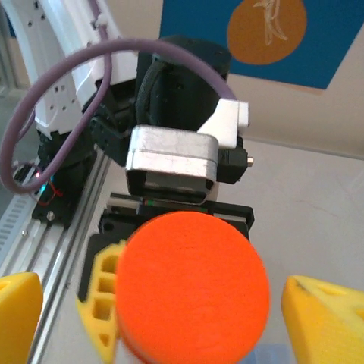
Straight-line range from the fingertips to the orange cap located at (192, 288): 0.009 m.
